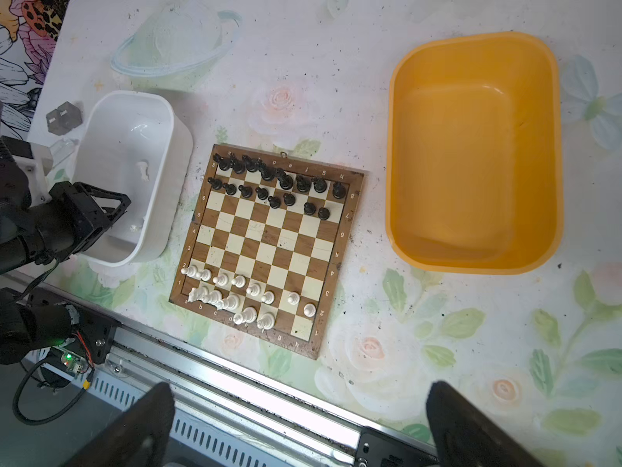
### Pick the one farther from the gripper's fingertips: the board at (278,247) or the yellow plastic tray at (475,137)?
The yellow plastic tray

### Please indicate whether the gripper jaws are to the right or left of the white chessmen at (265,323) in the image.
Right

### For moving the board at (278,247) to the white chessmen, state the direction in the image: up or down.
Down

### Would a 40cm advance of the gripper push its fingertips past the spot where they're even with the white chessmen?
Yep

